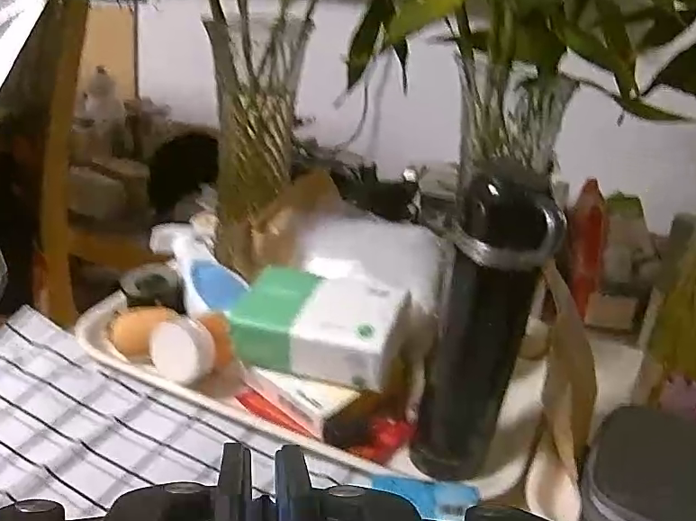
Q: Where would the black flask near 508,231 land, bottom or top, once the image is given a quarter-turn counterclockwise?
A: top
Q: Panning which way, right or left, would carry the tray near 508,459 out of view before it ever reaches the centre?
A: left
